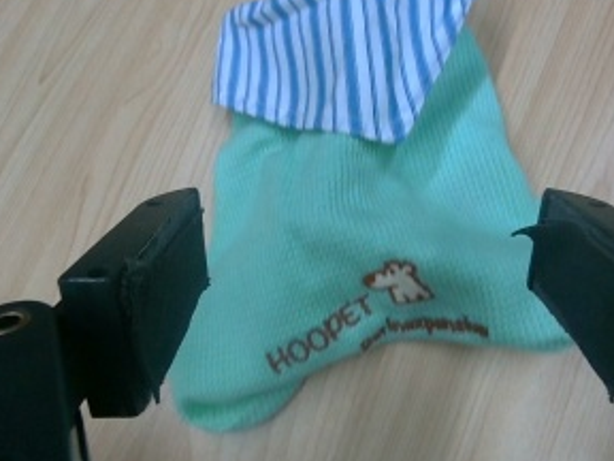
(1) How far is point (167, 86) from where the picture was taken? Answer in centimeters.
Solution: That's 25 centimeters.
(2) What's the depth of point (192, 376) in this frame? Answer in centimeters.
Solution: Its depth is about 18 centimeters.
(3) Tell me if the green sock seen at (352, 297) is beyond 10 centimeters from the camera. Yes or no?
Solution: Yes
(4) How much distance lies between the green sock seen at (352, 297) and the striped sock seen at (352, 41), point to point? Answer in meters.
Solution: 0.10 meters
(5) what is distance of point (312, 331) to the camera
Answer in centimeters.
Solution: Roughly 17 centimeters from the viewpoint.
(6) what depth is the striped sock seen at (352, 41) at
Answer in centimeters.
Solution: It's about 18 centimeters away.
